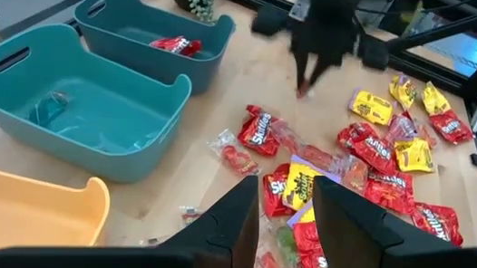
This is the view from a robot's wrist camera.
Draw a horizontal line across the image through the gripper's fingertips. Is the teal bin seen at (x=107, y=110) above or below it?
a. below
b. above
b

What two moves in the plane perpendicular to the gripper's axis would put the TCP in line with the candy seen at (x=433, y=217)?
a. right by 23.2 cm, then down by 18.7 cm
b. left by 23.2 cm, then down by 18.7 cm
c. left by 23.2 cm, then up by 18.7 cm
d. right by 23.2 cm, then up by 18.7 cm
a

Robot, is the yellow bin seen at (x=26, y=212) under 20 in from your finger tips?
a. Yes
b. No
a

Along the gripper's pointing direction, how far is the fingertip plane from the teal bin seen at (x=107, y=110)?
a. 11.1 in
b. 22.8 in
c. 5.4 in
a

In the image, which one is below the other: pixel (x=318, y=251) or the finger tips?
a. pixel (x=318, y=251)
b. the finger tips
a

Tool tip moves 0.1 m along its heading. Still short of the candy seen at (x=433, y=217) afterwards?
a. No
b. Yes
b

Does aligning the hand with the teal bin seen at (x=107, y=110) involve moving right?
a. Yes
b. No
b

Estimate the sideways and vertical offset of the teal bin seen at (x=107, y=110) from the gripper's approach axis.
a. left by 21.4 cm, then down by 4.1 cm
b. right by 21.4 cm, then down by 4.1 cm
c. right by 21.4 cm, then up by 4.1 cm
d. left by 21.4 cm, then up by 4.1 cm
a

